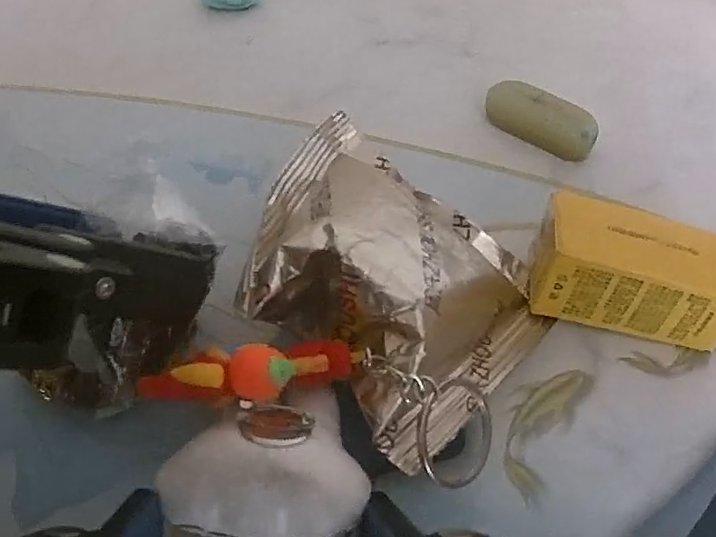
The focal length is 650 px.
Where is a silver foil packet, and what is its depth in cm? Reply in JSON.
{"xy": [361, 258], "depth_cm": 16.9}
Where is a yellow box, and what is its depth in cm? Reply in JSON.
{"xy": [613, 266], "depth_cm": 17.5}
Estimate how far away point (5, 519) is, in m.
0.183
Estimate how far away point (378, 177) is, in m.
0.201
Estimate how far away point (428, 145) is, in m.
0.260
